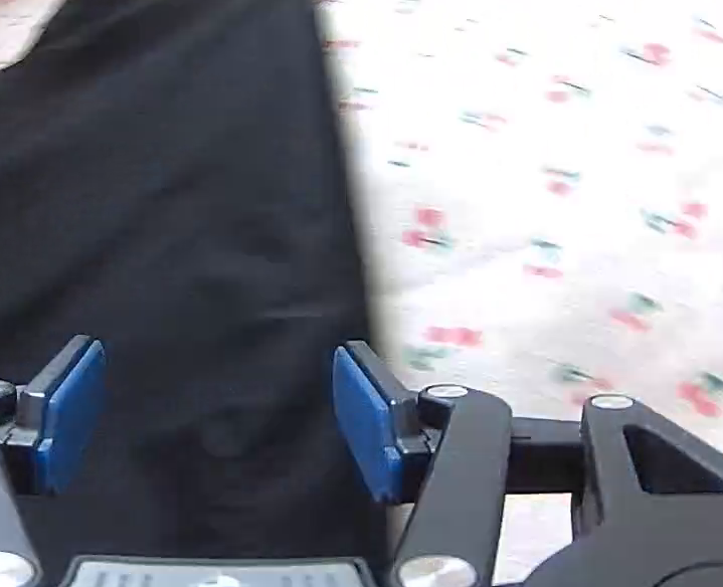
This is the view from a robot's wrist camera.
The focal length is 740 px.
What's the range from the camera to pixel (335, 327)? Report lengths in mm.
Answer:
219
Could you estimate how far pixel (297, 500) is from the camera? Report lengths in mm.
Answer:
170
Could you estimate how far pixel (485, 41) is from the camera? Report lengths in mm.
Answer:
291
Quick one: depth of pixel (679, 371)? Report lengths in mm.
Answer:
184
What's the distance from my viewpoint to pixel (92, 216)? Report lengths in mm.
Answer:
277
If I'm looking through this camera, how far away is pixel (214, 416)? Report lengths in mm.
Answer:
206
Please estimate how far pixel (335, 327) lies from pixel (679, 371). Report lengths in mm.
Answer:
97
what is distance of pixel (681, 211) to the camera
Report lengths in mm.
Answer:
214
